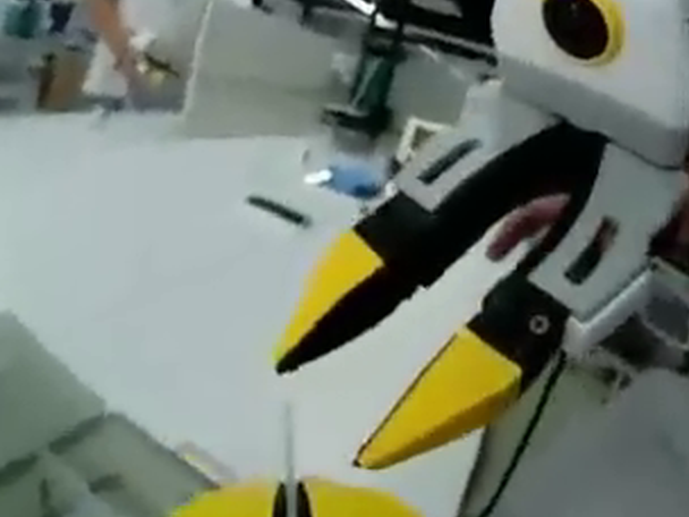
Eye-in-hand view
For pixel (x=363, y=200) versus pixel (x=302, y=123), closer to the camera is pixel (x=363, y=200).
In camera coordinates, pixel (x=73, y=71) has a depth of 3.27 m.
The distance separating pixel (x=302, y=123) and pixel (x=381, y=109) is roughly 0.61 m.
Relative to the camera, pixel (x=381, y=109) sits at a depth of 2.11 m.
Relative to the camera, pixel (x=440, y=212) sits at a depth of 0.15 m.
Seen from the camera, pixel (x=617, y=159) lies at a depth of 0.14 m.
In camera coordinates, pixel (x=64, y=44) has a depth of 3.18 m.
